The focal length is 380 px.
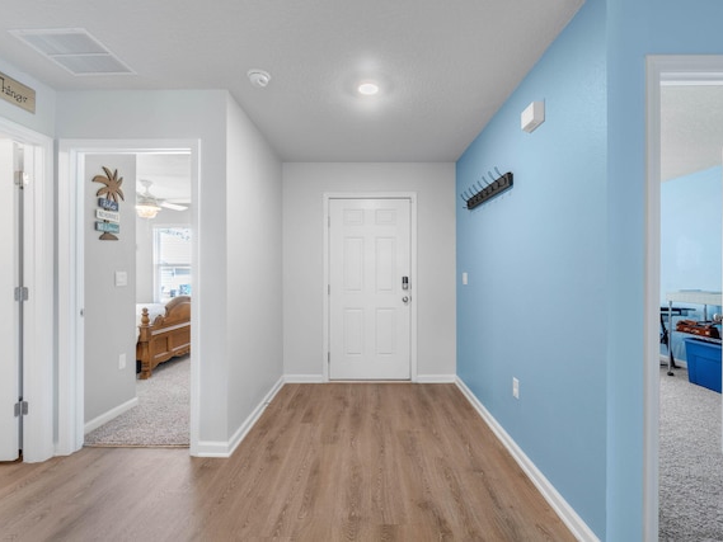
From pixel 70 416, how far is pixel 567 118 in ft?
11.6

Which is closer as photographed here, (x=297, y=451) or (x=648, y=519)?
(x=648, y=519)

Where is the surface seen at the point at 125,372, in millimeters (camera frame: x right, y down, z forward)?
(-2044, 881, 3314)

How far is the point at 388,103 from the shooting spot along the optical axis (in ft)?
8.76

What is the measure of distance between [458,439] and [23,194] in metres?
3.39

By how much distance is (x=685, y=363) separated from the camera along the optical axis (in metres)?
4.63

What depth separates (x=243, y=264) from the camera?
286 cm

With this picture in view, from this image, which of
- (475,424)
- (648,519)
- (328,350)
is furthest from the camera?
(328,350)

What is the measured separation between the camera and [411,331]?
4.18 meters

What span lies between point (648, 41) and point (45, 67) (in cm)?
317

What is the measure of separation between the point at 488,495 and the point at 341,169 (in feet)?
10.9

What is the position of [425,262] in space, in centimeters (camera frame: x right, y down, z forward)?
(71, -10, 416)

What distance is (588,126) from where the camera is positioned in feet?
5.37

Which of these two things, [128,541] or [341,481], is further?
[341,481]

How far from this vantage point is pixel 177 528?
5.96 feet

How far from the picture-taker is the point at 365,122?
3.03 meters

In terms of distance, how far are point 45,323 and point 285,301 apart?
209 cm

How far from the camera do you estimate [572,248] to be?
1.80m

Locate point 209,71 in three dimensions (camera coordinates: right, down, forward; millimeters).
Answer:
(-918, -1206, 2297)

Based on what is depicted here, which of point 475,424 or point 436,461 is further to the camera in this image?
point 475,424

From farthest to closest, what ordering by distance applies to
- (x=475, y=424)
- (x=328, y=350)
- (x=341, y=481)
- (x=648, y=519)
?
(x=328, y=350) > (x=475, y=424) > (x=341, y=481) > (x=648, y=519)

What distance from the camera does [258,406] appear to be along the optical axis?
3.25 metres

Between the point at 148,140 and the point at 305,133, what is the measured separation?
124 centimetres
